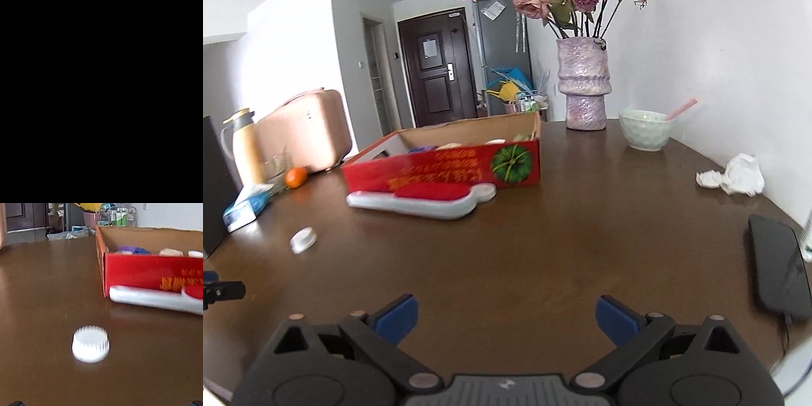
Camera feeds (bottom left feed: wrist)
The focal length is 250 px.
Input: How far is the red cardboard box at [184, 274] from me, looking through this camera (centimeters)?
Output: 36.6cm from the camera.
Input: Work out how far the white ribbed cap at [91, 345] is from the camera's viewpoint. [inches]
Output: 10.3in from the camera.
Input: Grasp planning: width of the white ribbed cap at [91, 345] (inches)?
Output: Close to 1.6in.
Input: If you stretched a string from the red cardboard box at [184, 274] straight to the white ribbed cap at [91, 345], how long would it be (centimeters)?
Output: Around 20.0cm.
